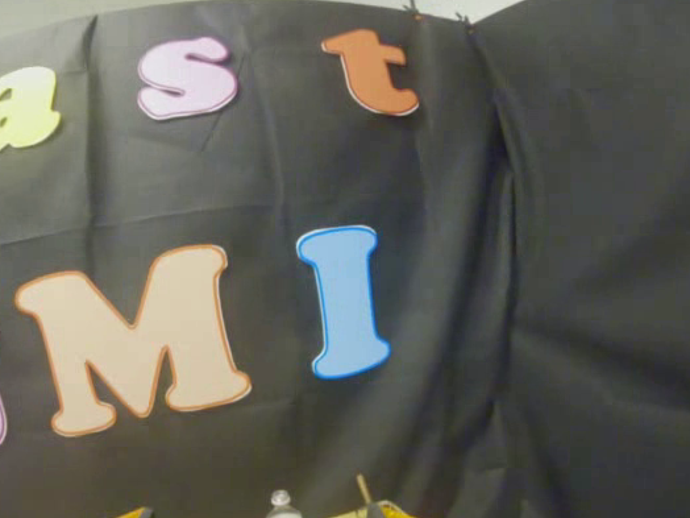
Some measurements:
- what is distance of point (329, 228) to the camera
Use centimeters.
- roughly 77cm
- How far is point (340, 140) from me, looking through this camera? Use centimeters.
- roughly 80cm
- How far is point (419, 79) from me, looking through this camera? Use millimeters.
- roughly 906mm
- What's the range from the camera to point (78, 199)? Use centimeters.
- roughly 60cm
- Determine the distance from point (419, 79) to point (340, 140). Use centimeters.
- roughly 31cm
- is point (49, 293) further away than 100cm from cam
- nope
